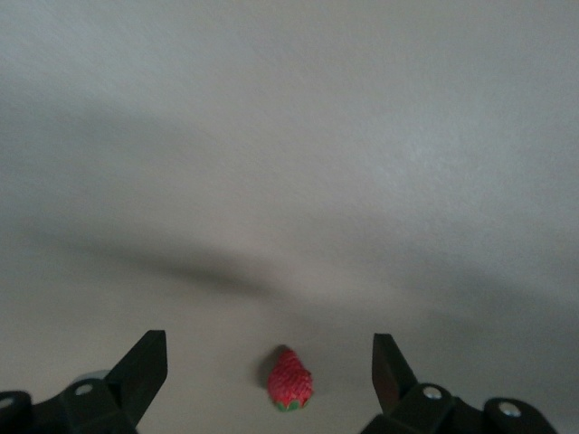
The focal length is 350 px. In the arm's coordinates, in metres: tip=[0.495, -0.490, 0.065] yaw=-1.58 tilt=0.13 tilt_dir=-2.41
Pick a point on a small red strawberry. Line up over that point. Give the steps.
Small red strawberry: at (290, 389)
Where the gripper would land: (267, 294)
Error right in the picture ≈ 0.014 m
Error up in the picture ≈ -0.063 m
Picture right, in the arm's axes = (cos(yaw), sin(yaw)) = (cos(-1.58), sin(-1.58)) = (-0.009, -1.000)
Picture up, in the arm's axes = (-sin(yaw), cos(yaw)) = (1.000, -0.009)
Move = error right × picture right + error up × picture up = 0.014 × (-0.009, -1.000) + (-0.063) × (1.000, -0.009) = (-0.063, -0.013) m
Target = tip + move = (0.495, -0.490) + (-0.063, -0.013) = (0.432, -0.503) m
Distance to move = √((-0.063)² + (-0.013)²) = 0.064 m
Lined up before the move (within 0.02 m)? 0.064 ≥ 0.02, so no
